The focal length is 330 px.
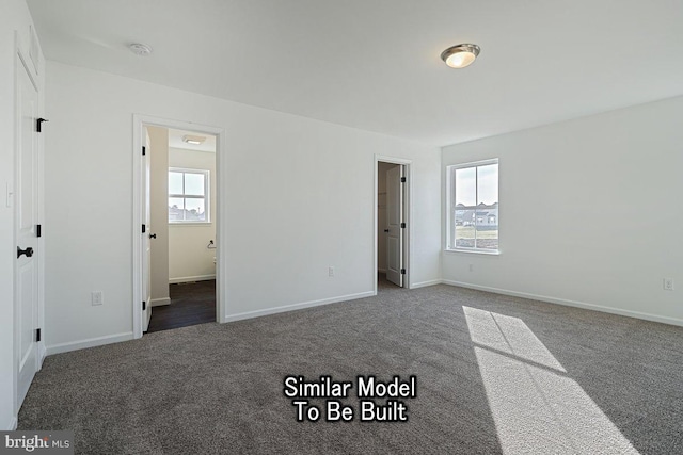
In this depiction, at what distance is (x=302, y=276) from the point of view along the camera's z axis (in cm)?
429

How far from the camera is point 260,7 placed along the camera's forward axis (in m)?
2.10

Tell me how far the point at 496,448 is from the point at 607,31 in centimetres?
283

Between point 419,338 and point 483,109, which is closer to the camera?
point 419,338

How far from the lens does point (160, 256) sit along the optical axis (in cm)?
451

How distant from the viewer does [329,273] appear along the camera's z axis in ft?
14.9

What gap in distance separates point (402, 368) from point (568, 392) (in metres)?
1.09

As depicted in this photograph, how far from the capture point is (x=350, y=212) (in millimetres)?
4766

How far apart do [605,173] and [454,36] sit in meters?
3.10

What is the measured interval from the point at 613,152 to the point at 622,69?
1481mm

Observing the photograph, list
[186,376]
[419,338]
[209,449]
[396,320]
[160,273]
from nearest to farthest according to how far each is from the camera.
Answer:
1. [209,449]
2. [186,376]
3. [419,338]
4. [396,320]
5. [160,273]

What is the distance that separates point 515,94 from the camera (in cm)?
349

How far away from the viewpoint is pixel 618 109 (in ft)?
13.1

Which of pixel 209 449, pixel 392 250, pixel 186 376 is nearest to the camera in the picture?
pixel 209 449

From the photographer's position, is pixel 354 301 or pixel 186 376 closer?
pixel 186 376

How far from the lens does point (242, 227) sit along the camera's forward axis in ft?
12.5

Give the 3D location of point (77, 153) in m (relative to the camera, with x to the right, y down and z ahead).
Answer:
(-2.33, -0.65, 2.89)

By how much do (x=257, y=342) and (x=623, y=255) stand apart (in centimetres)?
439

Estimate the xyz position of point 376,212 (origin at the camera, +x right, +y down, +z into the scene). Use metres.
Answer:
(0.53, -0.23, 5.03)

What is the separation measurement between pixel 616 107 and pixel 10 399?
595 centimetres

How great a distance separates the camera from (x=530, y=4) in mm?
2055

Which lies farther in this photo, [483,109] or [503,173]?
[503,173]

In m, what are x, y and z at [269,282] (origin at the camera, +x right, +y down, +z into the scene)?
(-0.88, 0.68, 4.01)
